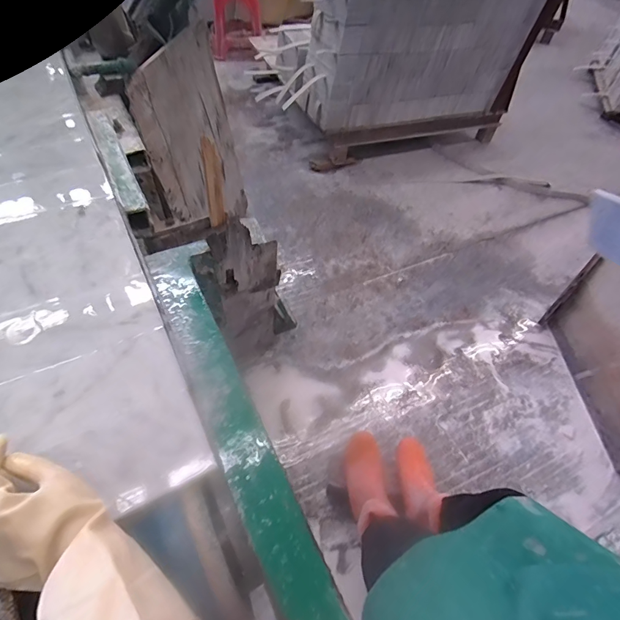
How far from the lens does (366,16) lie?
1443 mm

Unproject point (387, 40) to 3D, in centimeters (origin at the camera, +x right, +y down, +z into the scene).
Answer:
(31.2, -107.8, 153.3)

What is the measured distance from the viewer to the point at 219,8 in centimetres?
230.7

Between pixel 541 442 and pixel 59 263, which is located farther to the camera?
pixel 541 442

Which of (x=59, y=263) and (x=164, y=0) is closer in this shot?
(x=59, y=263)

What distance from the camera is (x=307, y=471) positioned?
1.118 meters

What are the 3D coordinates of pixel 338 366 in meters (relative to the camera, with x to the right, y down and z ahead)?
(0.097, 0.194, 1.311)

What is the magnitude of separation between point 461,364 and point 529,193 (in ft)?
3.629

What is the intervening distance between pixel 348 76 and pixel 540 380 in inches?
55.22

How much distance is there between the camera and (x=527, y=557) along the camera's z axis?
1.661 ft

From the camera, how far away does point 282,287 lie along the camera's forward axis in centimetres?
147.5

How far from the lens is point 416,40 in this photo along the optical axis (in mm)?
1553

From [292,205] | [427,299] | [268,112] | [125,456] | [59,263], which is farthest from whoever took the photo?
[268,112]

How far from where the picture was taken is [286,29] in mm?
1846

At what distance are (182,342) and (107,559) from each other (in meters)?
0.271

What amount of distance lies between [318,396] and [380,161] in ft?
4.210

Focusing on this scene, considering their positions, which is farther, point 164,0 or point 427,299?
point 427,299

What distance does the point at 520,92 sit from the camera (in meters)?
2.001

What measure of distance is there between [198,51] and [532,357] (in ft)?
4.893

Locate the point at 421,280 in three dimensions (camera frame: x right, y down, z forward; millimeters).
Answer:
(456, -119, 1563)

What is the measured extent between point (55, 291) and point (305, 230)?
1.282 metres

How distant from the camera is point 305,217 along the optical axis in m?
1.748

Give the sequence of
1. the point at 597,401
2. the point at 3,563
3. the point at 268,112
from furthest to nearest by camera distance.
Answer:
the point at 268,112, the point at 597,401, the point at 3,563
